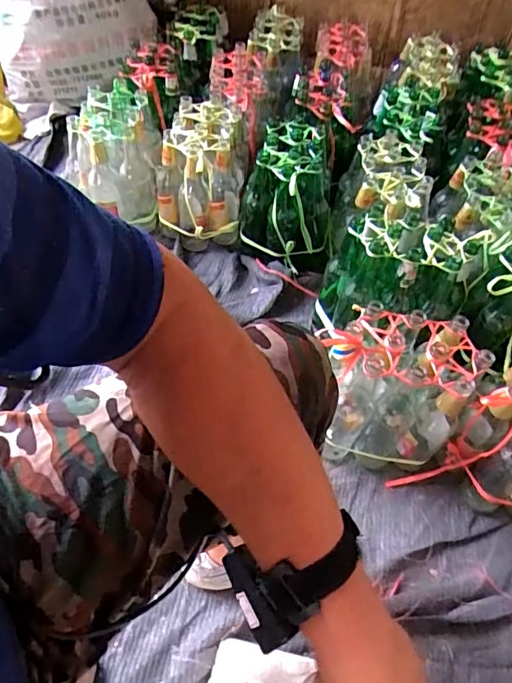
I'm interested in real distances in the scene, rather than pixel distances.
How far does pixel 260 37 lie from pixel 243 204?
533 millimetres

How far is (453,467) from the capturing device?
0.874 metres

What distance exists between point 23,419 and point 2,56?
1.337 meters

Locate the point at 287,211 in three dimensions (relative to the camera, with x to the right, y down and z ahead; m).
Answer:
(0.069, -0.281, 1.069)

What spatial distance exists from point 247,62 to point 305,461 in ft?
3.997

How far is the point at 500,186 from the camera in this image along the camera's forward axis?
1.043 metres

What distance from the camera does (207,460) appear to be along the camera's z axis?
32.5 cm

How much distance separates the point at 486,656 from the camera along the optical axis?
0.762m

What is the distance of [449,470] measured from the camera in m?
0.879

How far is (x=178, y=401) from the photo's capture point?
0.324 m

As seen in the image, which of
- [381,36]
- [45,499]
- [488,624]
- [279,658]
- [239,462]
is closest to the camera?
[239,462]

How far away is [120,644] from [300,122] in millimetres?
1075

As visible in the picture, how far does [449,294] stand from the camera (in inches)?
35.59

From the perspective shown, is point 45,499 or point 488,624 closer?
point 45,499

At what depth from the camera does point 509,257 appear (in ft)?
2.909

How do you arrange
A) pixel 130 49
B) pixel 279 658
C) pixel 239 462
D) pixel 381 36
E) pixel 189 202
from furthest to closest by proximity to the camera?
pixel 381 36
pixel 130 49
pixel 189 202
pixel 279 658
pixel 239 462

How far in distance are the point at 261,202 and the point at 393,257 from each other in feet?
1.215

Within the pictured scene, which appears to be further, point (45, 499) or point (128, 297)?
point (45, 499)

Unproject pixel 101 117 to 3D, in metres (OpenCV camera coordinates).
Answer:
(-0.334, -0.486, 1.067)

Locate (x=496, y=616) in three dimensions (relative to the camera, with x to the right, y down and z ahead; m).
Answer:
(0.386, 0.441, 0.789)

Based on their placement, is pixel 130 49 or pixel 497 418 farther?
pixel 130 49

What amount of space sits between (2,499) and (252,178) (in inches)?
36.06

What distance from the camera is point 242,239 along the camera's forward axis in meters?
1.187
